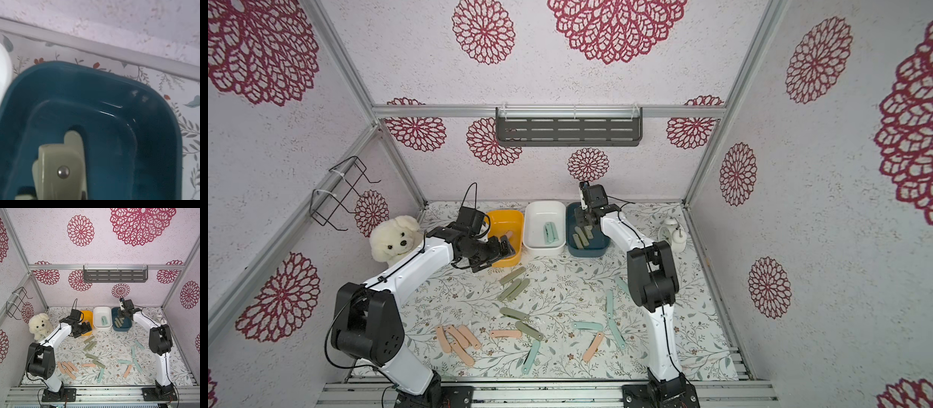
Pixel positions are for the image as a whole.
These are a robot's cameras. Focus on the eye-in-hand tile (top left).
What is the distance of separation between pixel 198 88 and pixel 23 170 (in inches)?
10.10

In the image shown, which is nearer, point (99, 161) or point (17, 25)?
point (99, 161)

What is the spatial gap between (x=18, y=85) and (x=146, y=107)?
134 mm

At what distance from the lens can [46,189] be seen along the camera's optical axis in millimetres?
89

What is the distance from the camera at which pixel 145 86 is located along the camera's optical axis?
0.19 m

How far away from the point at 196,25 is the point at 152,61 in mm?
66

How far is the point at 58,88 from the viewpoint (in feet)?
0.66

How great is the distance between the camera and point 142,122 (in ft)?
0.73

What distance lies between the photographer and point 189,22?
273 mm

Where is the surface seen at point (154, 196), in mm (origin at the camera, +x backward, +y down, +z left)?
(-180, 86, -49)

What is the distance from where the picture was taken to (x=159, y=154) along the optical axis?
189 millimetres

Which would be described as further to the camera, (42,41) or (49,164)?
(42,41)

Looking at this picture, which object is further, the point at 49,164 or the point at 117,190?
the point at 117,190

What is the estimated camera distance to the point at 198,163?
245mm

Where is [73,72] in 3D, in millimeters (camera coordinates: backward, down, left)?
(-178, -26, 28)

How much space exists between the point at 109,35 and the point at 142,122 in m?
0.14

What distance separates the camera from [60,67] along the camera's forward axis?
0.17 meters
